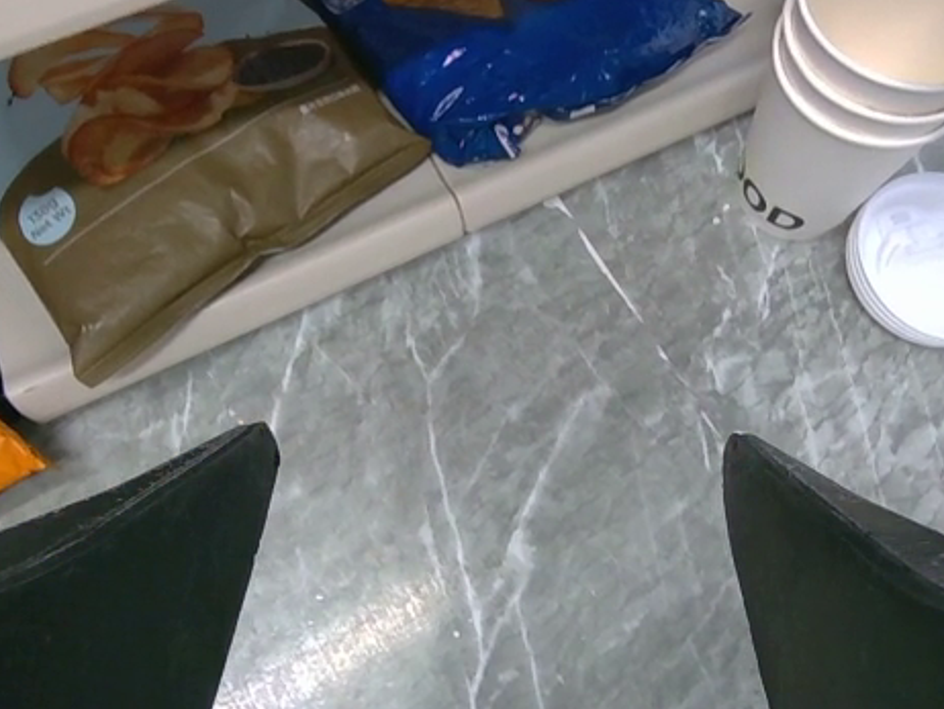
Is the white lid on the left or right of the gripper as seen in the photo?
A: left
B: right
B: right

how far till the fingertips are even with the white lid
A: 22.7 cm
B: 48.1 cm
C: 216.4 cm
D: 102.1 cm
A: 22.7 cm

